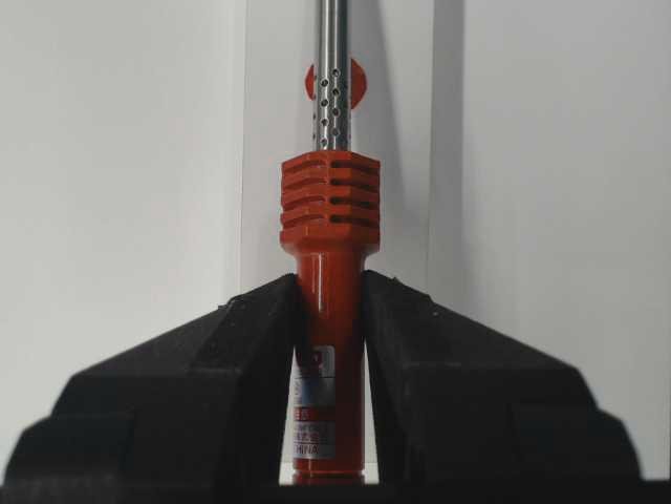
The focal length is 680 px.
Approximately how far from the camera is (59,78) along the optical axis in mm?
214

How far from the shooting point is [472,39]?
0.720ft

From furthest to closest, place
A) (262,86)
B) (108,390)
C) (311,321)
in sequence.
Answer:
(262,86) → (311,321) → (108,390)

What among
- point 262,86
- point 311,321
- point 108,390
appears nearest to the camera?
point 108,390

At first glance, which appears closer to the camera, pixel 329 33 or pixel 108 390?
pixel 108 390

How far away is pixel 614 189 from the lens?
0.724 feet

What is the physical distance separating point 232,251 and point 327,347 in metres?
0.07

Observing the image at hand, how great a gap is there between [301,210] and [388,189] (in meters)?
0.05

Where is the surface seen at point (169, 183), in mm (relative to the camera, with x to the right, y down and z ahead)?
(-51, -25, 214)

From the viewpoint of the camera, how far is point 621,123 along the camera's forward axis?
22.1cm

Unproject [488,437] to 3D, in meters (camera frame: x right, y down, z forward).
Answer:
(0.017, 0.019, 0.073)

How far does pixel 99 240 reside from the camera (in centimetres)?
21.3

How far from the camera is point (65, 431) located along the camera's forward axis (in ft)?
0.23

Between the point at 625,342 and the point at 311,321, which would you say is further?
the point at 625,342

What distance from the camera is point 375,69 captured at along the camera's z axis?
19.6 cm

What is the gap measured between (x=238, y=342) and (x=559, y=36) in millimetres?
173

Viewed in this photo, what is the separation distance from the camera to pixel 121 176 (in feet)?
0.70

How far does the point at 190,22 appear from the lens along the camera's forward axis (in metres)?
0.21

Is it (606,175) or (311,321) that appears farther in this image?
(606,175)

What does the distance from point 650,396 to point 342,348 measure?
12.4 cm

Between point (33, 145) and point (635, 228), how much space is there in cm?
19.4

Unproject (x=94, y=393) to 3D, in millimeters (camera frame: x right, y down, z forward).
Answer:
(-27, 15, 77)

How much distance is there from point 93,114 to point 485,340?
16.3cm
